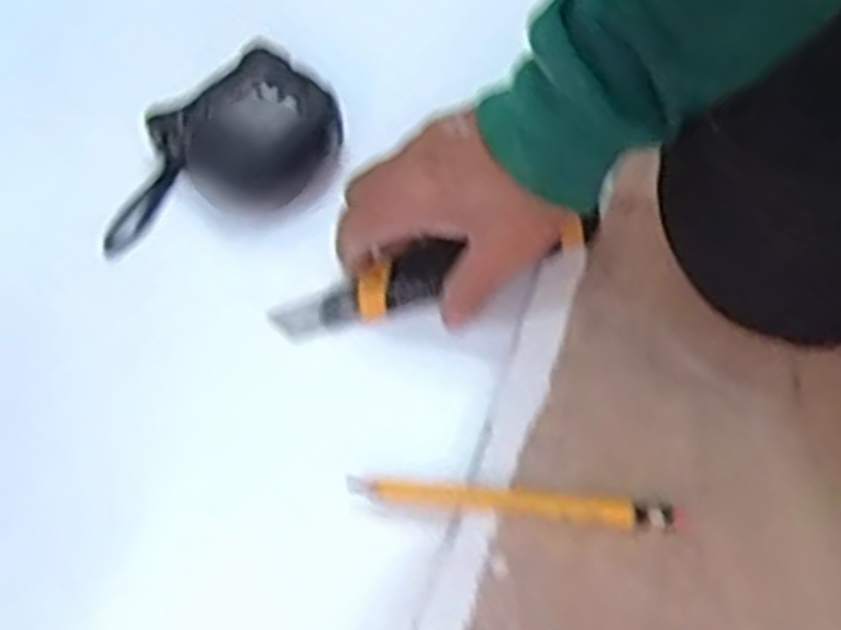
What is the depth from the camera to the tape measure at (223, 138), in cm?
55.5
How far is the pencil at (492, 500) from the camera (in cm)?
46.0
